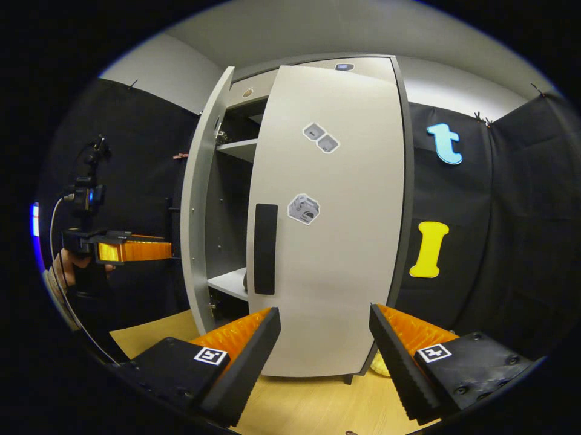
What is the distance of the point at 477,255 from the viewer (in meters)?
0.623

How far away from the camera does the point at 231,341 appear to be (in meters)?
0.087

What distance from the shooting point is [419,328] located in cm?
7.7

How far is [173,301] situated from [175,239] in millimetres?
472

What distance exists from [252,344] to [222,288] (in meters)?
0.469

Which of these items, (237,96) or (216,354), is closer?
(216,354)

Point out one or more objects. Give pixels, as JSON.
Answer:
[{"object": "shoe cabinet", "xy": [328, 217]}, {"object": "wooden floor", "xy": [307, 408]}]

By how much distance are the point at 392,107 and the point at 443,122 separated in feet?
2.643

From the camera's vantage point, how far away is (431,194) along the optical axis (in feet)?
2.491

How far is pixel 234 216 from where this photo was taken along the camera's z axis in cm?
65.1

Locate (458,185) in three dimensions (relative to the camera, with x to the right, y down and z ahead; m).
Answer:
(0.826, -0.194, 0.680)

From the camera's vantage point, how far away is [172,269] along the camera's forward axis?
1.052 meters

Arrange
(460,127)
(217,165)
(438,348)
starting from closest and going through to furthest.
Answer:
1. (438,348)
2. (217,165)
3. (460,127)

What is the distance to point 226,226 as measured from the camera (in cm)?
61.5

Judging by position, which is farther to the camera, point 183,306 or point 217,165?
point 183,306

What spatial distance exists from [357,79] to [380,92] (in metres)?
0.069

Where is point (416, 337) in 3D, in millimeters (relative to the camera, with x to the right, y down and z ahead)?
(66, 77, 69)

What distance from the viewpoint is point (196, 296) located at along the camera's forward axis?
18.34 inches
